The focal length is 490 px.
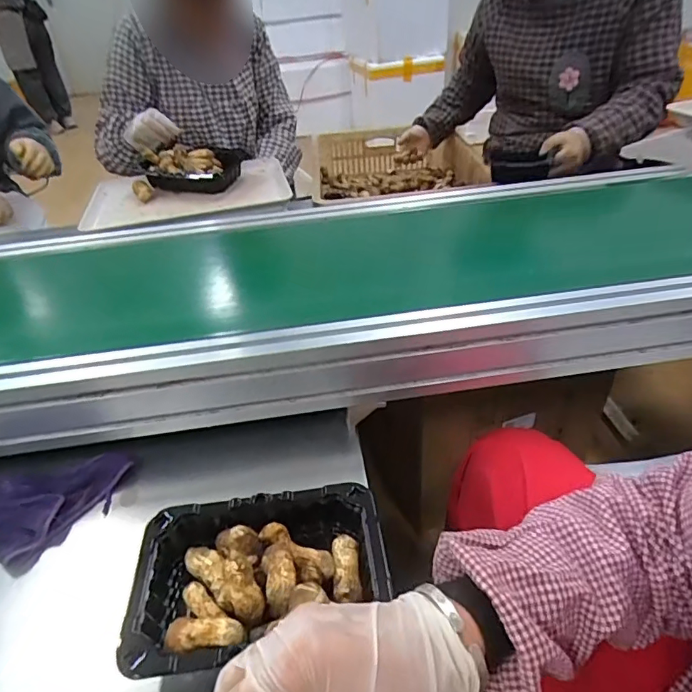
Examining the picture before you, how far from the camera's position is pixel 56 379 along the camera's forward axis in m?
0.431

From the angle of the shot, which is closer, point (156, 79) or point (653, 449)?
point (156, 79)

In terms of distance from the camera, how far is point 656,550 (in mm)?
315

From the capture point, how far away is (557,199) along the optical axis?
0.700m

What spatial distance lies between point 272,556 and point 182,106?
967 mm

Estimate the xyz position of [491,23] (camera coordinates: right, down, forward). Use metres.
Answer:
(0.307, -0.683, 1.043)

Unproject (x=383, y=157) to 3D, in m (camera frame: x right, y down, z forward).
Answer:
(0.112, -0.558, 1.460)

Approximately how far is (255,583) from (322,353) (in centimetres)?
19.6

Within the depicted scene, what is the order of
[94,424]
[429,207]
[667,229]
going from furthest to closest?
1. [667,229]
2. [429,207]
3. [94,424]

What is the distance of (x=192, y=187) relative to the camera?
2.660 ft

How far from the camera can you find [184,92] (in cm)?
100.7

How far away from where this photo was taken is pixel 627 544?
312mm

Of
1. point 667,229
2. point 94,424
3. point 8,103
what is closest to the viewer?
point 94,424

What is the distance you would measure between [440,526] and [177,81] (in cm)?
102.6

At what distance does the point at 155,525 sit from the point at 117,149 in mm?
817

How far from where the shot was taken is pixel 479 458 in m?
0.503

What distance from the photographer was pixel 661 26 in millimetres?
906

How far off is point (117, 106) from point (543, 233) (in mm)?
877

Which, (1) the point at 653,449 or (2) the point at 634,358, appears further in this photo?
(1) the point at 653,449

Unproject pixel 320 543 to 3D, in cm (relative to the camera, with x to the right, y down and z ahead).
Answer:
(-2.2, 17.1, 42.7)

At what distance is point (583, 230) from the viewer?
0.744 metres

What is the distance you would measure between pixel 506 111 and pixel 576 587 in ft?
3.666

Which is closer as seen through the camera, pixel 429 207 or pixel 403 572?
pixel 429 207
